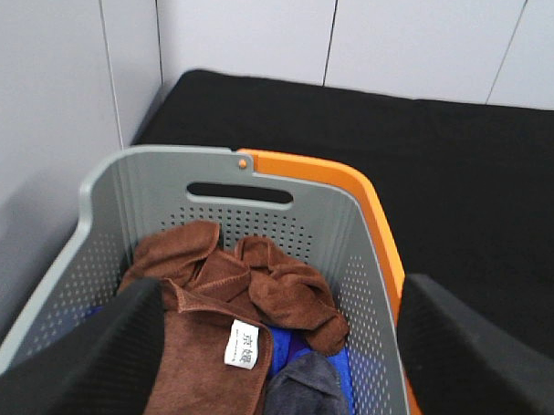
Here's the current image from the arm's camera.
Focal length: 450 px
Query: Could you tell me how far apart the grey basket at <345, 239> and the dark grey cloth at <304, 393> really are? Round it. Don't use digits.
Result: Sixteen centimetres.
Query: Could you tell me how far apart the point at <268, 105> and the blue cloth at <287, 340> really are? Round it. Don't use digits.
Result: Sixty-one centimetres.
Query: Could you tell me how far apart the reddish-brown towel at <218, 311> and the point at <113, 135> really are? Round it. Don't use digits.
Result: Fifty-two centimetres.
